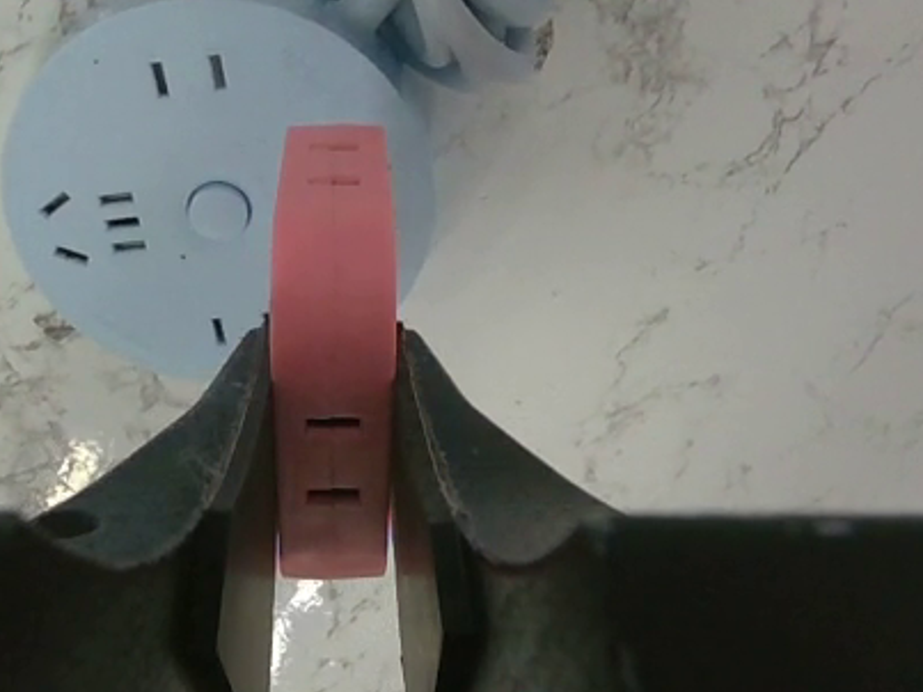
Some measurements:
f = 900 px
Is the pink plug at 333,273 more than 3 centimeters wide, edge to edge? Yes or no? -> No.
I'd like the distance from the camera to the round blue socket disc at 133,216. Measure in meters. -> In camera coordinates, the round blue socket disc at 133,216 has a depth of 0.208 meters.
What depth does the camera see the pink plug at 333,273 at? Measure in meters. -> The pink plug at 333,273 has a depth from the camera of 0.118 meters.
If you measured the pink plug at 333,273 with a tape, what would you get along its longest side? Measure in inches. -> The length of the pink plug at 333,273 is about 2.8 inches.
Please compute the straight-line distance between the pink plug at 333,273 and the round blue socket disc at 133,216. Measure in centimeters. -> The direct distance between the pink plug at 333,273 and the round blue socket disc at 133,216 works out to 10.2 centimeters.
